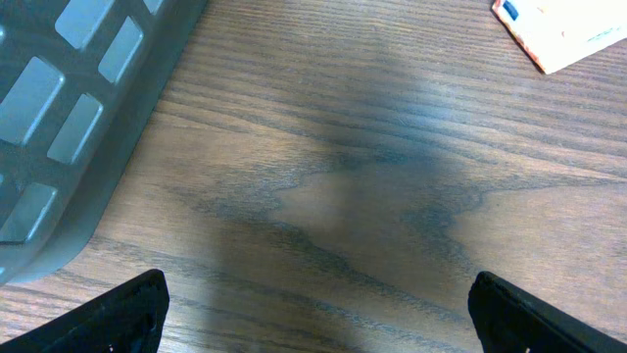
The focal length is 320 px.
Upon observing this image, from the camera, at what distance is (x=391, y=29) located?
0.184 metres

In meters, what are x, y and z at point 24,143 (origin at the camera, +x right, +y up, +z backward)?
(-0.094, 0.011, -0.102)

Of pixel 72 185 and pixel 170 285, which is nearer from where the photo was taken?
pixel 72 185

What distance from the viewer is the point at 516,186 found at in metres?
0.158

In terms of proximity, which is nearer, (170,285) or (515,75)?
(170,285)

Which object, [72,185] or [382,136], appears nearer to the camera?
[72,185]

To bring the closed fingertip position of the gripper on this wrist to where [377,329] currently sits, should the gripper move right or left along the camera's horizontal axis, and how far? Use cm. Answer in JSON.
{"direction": "right", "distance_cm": 2.9}

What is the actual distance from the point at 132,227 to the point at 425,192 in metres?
0.145

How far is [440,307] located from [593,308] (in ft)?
0.228

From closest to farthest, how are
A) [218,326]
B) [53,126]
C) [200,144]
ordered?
[53,126] < [218,326] < [200,144]

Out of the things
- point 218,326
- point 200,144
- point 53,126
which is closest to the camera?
point 53,126

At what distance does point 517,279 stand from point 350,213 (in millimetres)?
83

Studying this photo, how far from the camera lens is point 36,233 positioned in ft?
0.382

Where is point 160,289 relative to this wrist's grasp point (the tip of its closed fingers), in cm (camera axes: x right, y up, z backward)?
(-4.8, -0.1, -0.3)

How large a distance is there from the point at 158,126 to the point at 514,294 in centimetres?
17.0

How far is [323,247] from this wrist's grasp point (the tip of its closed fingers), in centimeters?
5.7

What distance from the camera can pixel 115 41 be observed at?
13.9 centimetres

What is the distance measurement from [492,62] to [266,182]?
142 mm

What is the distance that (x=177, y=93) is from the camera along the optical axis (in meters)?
0.174

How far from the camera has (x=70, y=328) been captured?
0.064 m

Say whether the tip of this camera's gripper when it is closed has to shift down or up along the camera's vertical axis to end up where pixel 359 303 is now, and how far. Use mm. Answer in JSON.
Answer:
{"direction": "down", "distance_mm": 24}

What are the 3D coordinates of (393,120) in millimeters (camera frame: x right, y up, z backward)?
(41, 30, -169)

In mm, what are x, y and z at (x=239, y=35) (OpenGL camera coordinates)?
(-44, 82, -183)

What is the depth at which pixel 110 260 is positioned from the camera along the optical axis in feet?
0.495

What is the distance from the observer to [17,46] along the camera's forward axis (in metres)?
0.093

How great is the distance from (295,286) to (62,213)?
3.99 inches

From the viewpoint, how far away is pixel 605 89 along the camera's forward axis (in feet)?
0.563
